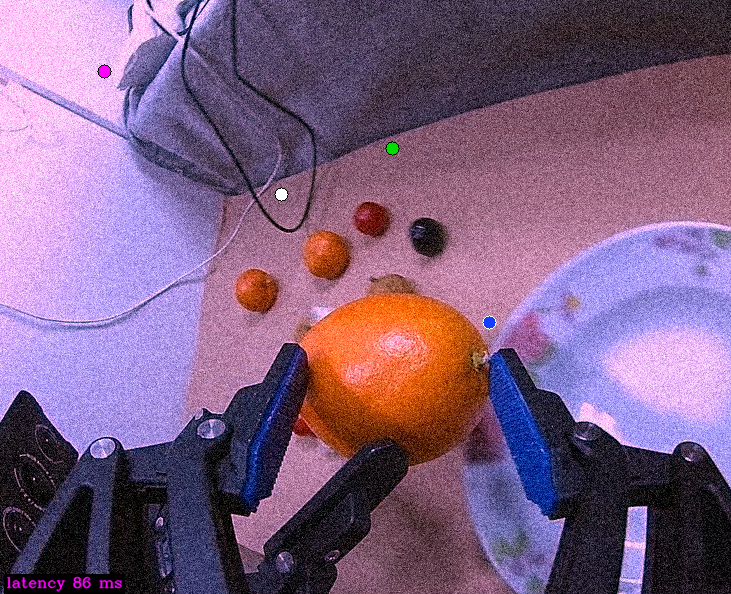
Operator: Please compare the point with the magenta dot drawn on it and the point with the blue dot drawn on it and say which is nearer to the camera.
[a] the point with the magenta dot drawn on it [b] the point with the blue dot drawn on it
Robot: b
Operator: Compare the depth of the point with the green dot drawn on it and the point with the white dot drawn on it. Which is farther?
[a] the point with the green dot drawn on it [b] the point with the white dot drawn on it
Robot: b
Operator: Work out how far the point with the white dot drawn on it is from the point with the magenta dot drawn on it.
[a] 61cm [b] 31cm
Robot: b
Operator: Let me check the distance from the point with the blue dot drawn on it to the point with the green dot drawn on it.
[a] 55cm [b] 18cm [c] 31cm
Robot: b
